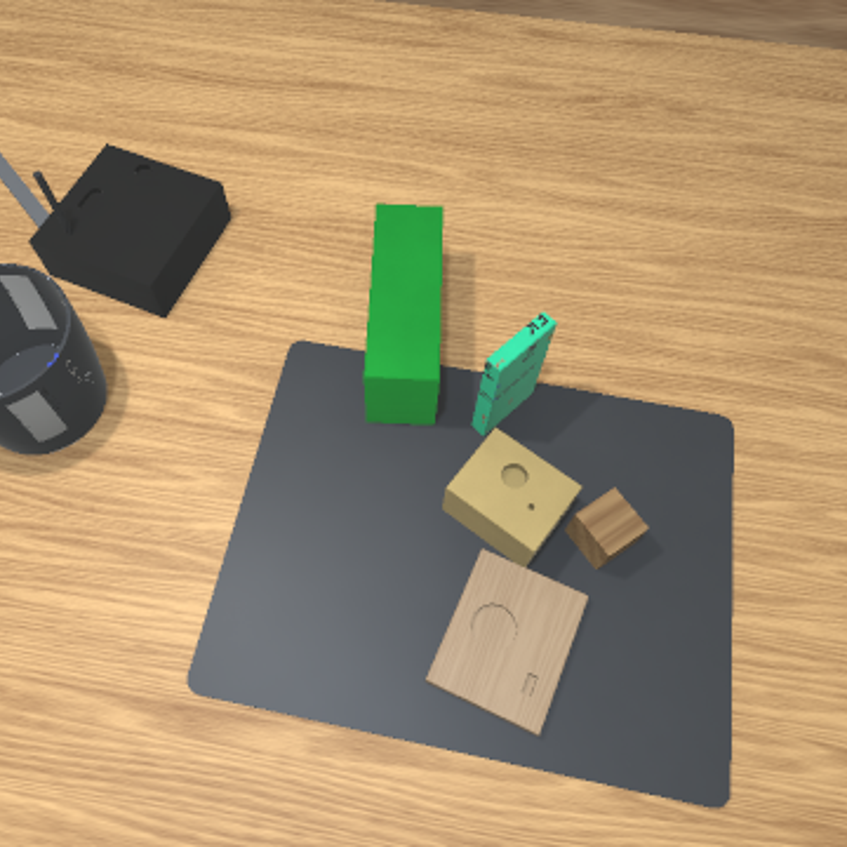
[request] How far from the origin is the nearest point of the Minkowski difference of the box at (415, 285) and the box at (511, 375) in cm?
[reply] About 2.6 centimetres.
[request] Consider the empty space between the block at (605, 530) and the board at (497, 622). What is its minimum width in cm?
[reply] About 2.0 centimetres.
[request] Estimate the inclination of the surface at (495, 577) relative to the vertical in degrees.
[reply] About 90°.
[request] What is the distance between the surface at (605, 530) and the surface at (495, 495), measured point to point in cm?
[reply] About 7.1 centimetres.
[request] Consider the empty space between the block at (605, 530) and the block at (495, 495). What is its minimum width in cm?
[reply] About 0.6 centimetres.
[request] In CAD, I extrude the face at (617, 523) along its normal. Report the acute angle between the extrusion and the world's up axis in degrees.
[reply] About 0°.
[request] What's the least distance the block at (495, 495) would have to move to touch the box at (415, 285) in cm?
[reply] About 4.1 centimetres.
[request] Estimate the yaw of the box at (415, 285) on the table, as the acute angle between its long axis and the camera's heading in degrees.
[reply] About 3°.
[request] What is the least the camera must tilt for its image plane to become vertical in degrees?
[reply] About 64°.
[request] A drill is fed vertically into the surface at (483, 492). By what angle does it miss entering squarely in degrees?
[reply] About 1°.
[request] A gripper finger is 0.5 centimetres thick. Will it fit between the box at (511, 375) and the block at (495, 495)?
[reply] Yes.
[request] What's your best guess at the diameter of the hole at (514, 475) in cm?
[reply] About 1.7 centimetres.
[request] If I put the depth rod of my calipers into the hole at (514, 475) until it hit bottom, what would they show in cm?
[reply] About 0.7 centimetres.
